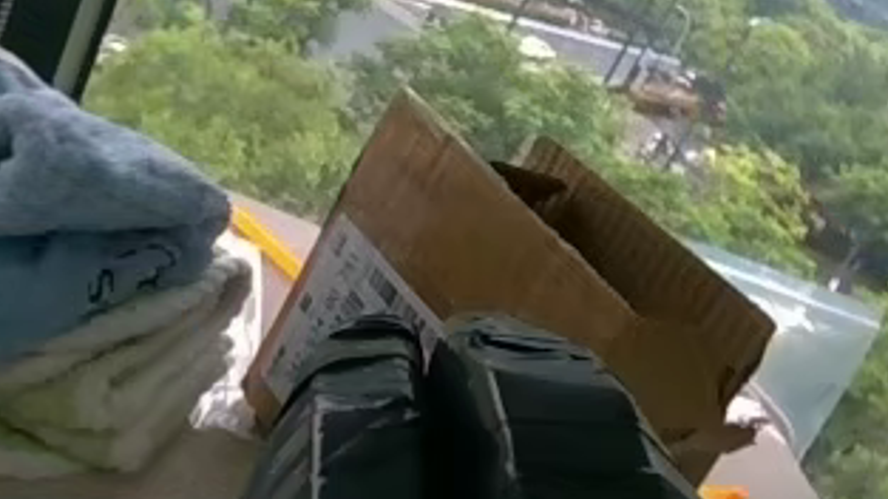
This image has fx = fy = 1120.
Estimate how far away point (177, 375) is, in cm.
38.6
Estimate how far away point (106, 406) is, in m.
0.360
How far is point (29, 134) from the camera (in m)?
0.332
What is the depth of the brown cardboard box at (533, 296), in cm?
41.1
